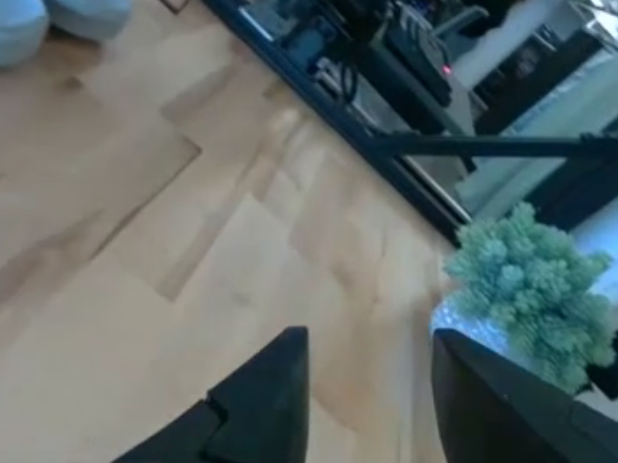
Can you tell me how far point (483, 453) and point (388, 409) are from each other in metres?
0.309

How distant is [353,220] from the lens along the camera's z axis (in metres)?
0.546

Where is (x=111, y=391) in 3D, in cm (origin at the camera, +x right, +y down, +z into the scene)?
(-8.2, 6.6, 23.4)

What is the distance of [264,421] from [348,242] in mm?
435

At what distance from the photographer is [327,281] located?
42.7cm

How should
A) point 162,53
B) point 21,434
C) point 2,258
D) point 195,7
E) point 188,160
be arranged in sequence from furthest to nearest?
1. point 195,7
2. point 162,53
3. point 188,160
4. point 2,258
5. point 21,434

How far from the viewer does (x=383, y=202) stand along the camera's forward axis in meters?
0.645

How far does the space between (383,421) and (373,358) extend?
0.053m

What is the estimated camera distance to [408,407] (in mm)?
390

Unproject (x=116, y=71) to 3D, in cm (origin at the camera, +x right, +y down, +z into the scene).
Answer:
(-13.6, -11.3, 40.8)

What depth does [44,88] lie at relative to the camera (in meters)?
0.336

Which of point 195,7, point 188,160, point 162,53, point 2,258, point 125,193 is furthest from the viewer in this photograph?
point 195,7

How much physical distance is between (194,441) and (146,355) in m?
0.208

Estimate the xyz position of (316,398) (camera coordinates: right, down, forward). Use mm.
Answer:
(5, 97, 326)

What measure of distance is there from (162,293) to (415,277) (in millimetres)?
326

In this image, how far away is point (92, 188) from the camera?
30.7 cm

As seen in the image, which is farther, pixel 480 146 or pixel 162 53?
pixel 480 146

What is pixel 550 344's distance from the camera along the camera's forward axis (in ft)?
1.355

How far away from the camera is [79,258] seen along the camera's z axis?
0.882 feet

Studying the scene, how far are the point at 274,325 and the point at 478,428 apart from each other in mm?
268

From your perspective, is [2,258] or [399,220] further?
[399,220]

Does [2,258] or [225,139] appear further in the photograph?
[225,139]

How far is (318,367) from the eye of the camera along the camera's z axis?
1.139ft
